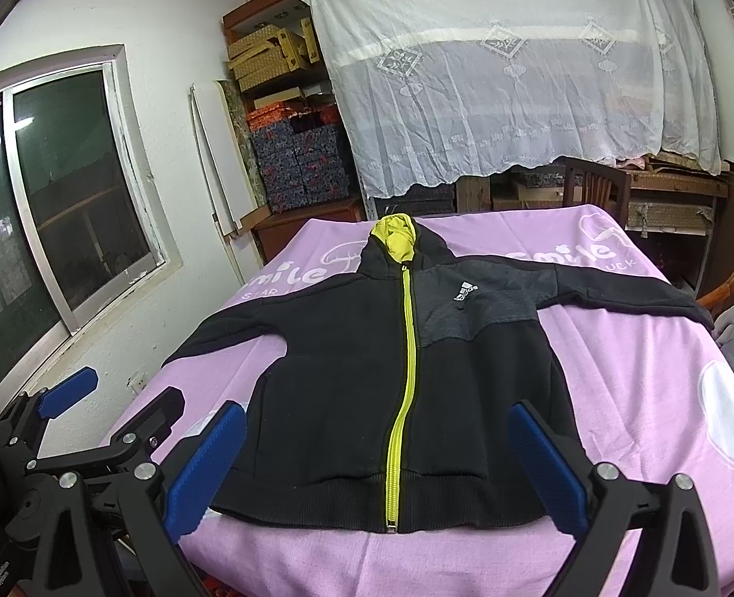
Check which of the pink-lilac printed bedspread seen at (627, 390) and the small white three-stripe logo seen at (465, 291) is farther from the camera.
The small white three-stripe logo.

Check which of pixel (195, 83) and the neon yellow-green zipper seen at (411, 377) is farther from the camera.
Pixel (195, 83).

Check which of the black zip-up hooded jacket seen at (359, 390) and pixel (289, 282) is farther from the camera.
Pixel (289, 282).

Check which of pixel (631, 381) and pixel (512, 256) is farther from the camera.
Pixel (512, 256).

